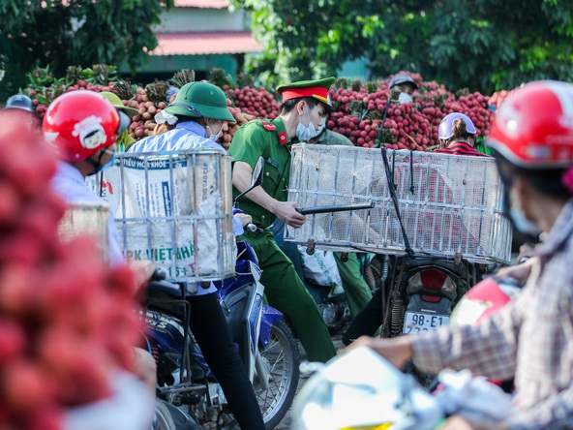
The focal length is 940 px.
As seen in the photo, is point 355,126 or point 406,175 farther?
point 355,126

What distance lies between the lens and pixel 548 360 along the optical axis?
2.24 metres

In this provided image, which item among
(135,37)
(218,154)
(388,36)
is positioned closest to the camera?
(218,154)

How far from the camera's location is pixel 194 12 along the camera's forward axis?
20.9 metres

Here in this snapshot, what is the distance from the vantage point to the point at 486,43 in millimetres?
15530

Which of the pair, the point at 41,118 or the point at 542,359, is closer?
the point at 542,359

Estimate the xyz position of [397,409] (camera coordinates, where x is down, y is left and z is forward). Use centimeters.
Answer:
(45, -26, 219)

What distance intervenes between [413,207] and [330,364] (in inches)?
128

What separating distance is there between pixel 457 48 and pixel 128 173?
40.7ft

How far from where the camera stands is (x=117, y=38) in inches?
503

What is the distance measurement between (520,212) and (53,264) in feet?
4.02

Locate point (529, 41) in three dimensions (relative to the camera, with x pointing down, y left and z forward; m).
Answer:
(-3.02, -4.23, 16.34)

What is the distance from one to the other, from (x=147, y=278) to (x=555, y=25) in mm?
13858

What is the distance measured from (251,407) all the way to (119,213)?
130 cm

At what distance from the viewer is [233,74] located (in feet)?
69.3

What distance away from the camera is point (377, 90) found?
32.0 ft

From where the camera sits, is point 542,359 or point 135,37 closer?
point 542,359

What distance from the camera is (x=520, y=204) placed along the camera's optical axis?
2.35 m

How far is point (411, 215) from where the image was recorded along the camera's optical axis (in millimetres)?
5623

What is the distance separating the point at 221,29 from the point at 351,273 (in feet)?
48.1

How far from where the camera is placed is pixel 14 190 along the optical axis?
1.69 m

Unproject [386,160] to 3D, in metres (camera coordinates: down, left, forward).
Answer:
(-0.32, -0.59, 5.56)

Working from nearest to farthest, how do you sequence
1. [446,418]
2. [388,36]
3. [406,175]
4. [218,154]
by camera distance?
[446,418] → [218,154] → [406,175] → [388,36]
